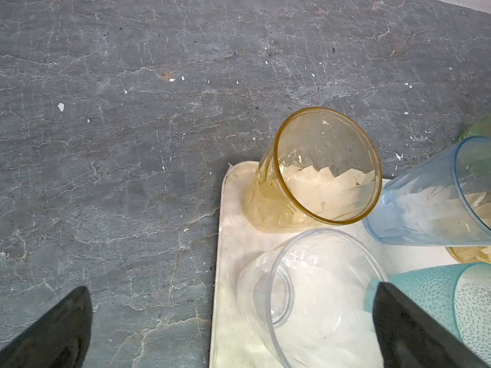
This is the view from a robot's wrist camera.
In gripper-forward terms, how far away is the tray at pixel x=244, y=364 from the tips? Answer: 88 millimeters forward.
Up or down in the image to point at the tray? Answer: Direction: down.
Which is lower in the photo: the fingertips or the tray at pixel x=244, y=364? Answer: In the photo, the tray at pixel x=244, y=364 appears lower than the fingertips.
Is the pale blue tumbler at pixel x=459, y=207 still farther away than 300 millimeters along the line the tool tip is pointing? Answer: No.
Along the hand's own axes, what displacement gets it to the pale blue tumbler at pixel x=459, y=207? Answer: Move the gripper 176 millimeters right, 53 millimeters down and 115 millimeters forward.
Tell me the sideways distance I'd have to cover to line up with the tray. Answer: About 10 millimeters right.
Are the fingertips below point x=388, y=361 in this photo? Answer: No.
